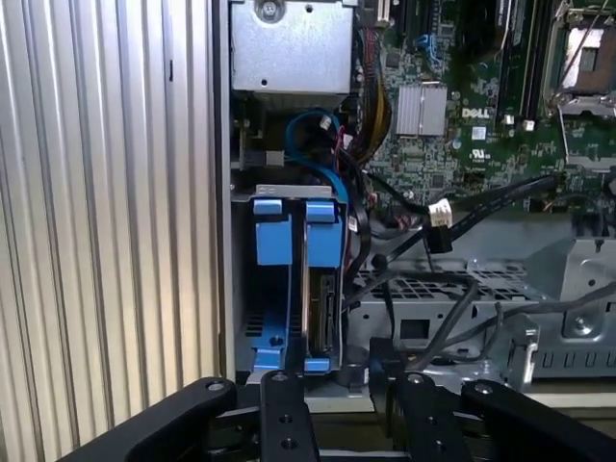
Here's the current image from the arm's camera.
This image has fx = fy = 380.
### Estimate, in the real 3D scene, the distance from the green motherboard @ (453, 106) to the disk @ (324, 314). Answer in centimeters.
23.2

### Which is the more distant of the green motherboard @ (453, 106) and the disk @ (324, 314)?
green motherboard

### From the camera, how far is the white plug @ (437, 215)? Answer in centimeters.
25.2

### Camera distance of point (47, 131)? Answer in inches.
13.8

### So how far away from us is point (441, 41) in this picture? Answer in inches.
13.1

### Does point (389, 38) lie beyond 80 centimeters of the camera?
No.

